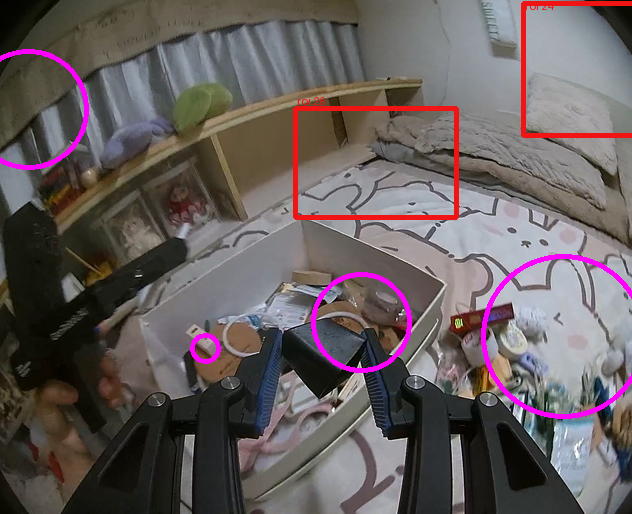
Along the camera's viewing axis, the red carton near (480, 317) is 26.1cm out.
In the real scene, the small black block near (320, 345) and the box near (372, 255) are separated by 23.5cm, point to point.
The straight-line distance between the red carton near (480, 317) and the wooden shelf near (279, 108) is 65.4cm.
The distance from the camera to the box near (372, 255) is 33.4cm.
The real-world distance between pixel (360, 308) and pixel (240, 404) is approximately 25.4cm.
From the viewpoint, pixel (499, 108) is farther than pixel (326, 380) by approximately 62.3cm.
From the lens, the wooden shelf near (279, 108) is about 59.2cm away.
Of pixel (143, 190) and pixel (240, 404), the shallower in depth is pixel (240, 404).
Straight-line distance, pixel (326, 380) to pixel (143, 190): 66.0cm.
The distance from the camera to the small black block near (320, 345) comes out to 11.6cm.
